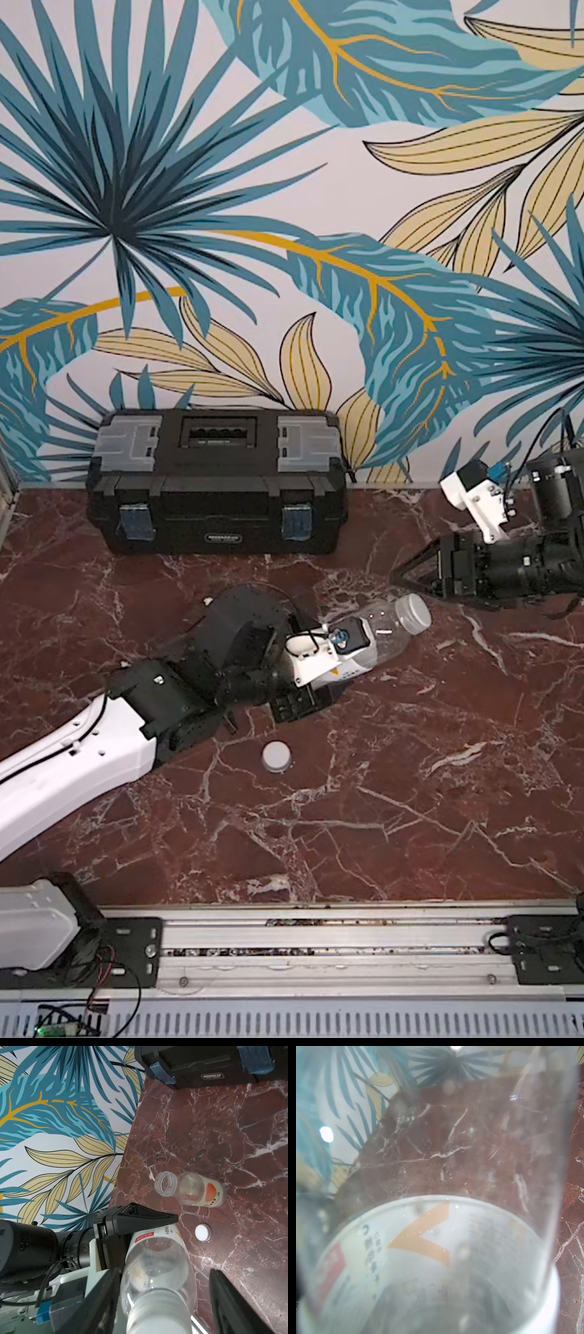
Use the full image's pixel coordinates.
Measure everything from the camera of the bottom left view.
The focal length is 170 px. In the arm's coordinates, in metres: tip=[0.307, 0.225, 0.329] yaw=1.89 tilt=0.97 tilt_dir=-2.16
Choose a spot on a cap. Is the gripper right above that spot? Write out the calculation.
Cap: at (157, 1316)
Spot straight below the gripper: (273, 1244)
Error right in the image ~ -0.002 m
Error up in the image ~ -0.017 m
Image right, in the arm's axes = (cos(yaw), sin(yaw)) = (cos(1.89), sin(1.89)) = (-0.314, 0.949)
Image up, in the arm's axes = (-sin(yaw), cos(yaw)) = (-0.949, -0.314)
Move = error right * image right + error up * image up = -0.002 * (-0.314, 0.949) + (-0.017) * (-0.949, -0.314) = (0.017, 0.003) m
Goal = tip + move = (0.307, 0.225) + (0.017, 0.003) = (0.324, 0.228) m
Length of the move = sqrt(0.017**2 + 0.003**2) = 0.017 m
Lined up (within 0.02 m)? 0.017 < 0.02, so yes
